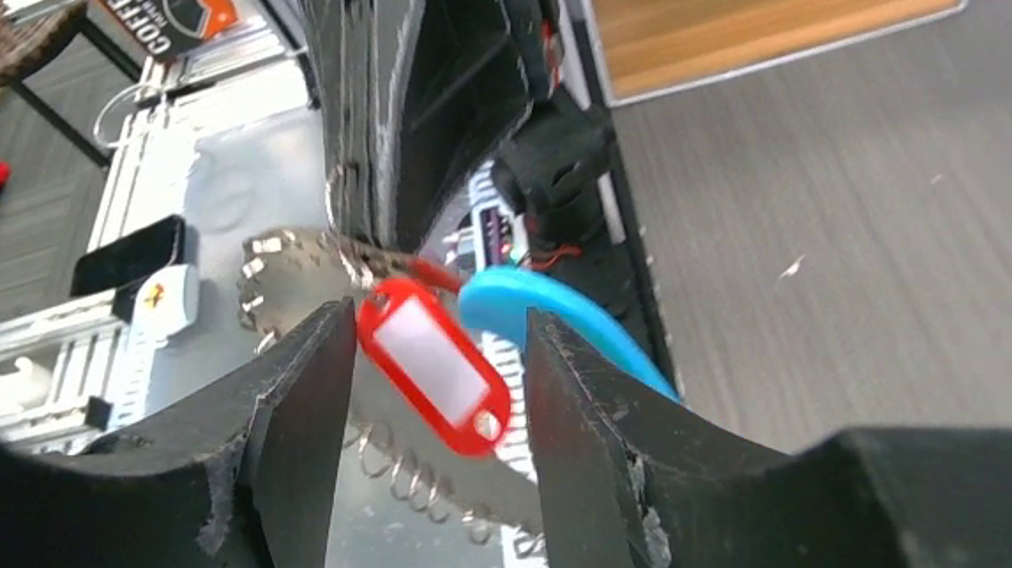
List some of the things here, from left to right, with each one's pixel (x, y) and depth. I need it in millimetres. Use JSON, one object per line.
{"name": "black smartphone", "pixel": [131, 260], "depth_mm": 736}
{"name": "white plastic device", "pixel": [166, 304], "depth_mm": 666}

